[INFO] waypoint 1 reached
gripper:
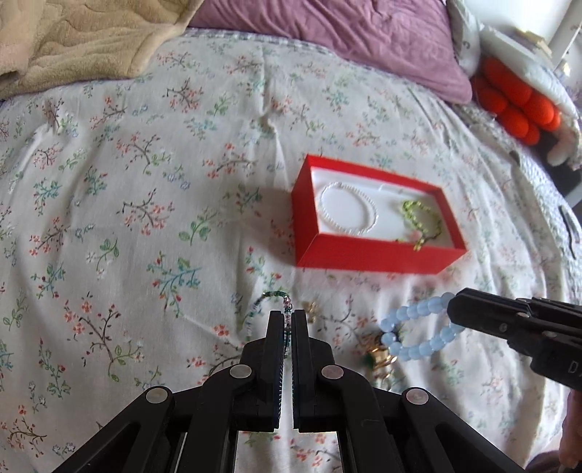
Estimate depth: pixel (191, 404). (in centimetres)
6.7 cm

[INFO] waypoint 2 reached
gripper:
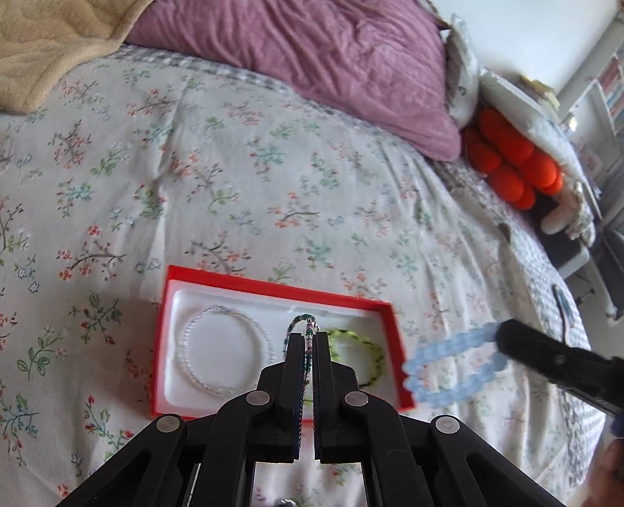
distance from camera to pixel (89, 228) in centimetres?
18.7 cm

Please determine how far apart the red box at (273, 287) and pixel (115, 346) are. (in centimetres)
12.5 cm

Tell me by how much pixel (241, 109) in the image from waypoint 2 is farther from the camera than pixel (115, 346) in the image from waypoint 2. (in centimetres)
15.9 cm

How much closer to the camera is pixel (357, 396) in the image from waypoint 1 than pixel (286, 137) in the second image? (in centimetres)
27.3 cm

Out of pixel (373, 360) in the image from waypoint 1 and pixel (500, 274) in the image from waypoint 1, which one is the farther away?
Pixel (500, 274) in the image from waypoint 1

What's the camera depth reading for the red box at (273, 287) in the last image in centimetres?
19.5 cm

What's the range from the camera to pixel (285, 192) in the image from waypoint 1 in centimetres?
29.1 cm

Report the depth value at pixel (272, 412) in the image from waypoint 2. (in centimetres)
7.6 cm

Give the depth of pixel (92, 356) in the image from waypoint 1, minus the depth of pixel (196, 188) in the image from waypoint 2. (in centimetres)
-10.8 cm

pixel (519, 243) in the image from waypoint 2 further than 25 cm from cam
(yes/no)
Yes

